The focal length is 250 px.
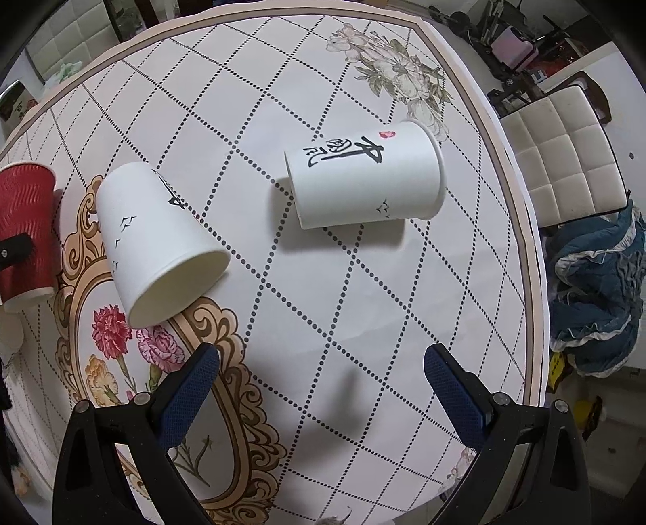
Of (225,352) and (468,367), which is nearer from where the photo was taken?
(225,352)

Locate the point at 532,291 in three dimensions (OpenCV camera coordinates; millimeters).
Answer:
(272, 22, 232)

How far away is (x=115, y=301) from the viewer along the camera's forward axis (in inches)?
5.93

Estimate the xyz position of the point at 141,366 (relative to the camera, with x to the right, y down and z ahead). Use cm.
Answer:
(-14.5, 7.4, 15.3)

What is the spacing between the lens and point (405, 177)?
0.129 meters

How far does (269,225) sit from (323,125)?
0.100m

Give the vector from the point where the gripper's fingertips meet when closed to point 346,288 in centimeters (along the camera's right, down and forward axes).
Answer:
(1.8, -2.6, 5.7)

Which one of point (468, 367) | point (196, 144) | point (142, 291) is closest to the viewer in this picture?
point (142, 291)

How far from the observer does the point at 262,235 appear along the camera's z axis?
0.576 ft

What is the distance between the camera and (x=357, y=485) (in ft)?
0.603

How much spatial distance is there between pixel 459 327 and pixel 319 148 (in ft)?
0.641

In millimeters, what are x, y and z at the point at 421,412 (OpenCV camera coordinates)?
(96, 132, 197)

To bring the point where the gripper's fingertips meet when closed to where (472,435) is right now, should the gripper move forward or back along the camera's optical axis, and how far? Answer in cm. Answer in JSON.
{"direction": "back", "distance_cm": 7.0}

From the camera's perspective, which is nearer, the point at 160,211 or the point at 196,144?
the point at 160,211

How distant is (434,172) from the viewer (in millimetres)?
127

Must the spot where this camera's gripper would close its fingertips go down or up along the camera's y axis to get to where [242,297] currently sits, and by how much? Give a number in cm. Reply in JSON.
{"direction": "up", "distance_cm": 2.0}

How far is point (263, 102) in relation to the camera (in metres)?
0.177

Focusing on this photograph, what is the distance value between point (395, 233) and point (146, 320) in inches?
7.51

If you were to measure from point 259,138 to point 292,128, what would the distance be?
29mm

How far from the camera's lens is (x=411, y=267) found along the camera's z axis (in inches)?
7.76

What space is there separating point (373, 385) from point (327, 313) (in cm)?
7.4

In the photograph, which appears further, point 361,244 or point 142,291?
point 361,244

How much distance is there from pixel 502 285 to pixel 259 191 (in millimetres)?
261

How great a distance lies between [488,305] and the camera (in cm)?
21.5

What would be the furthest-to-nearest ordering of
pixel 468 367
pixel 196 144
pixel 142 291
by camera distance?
1. pixel 468 367
2. pixel 196 144
3. pixel 142 291

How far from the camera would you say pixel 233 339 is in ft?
0.556

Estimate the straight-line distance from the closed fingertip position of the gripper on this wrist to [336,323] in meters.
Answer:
0.056
